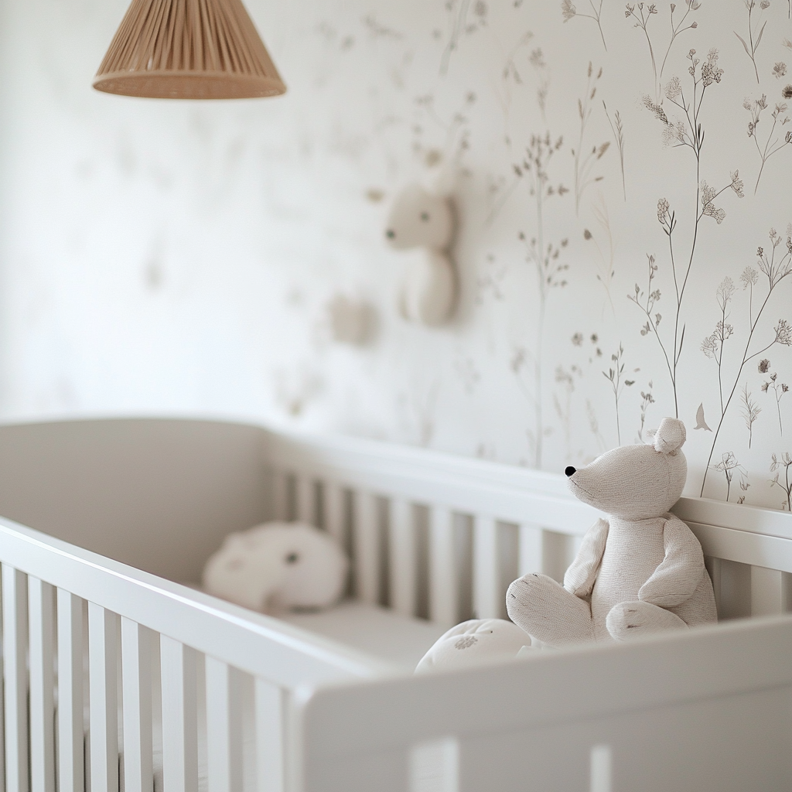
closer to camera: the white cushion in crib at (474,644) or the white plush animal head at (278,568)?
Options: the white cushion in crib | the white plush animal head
the white cushion in crib
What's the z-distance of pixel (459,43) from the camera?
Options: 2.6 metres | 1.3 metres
2.6 metres
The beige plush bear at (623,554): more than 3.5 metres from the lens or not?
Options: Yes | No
No
